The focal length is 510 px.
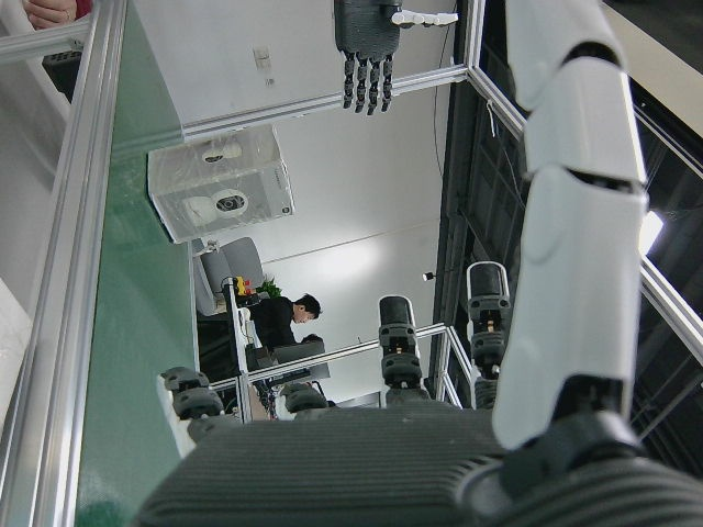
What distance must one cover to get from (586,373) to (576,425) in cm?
1.4

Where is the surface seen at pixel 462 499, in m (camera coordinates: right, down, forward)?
(0.024, 0.050, 0.109)

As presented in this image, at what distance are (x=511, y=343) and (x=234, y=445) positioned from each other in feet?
0.260

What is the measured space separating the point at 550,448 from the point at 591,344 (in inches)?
1.12

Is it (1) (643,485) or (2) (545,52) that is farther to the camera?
(2) (545,52)

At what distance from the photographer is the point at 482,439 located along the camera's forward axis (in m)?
0.128

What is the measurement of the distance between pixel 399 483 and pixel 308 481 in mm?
20

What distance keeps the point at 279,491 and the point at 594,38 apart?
153mm

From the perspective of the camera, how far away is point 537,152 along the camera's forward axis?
151 mm

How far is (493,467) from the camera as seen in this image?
0.119 m

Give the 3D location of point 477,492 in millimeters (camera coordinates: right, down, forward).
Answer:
(27, 49, 111)

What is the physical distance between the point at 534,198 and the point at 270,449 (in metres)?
0.101

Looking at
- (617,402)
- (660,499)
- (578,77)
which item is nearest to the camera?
(660,499)

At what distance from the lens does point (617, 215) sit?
134 millimetres

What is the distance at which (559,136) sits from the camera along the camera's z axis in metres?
0.146

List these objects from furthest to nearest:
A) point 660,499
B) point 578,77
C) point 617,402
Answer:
1. point 578,77
2. point 617,402
3. point 660,499

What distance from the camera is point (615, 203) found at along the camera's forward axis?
0.442 ft

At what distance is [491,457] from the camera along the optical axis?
0.402 feet

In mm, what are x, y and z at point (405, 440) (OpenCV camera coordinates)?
(13, 43, 126)

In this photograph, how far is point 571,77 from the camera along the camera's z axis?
15.0 cm

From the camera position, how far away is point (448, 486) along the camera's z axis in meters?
0.112

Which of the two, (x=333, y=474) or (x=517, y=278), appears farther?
(x=517, y=278)

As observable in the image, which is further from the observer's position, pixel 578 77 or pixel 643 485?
pixel 578 77
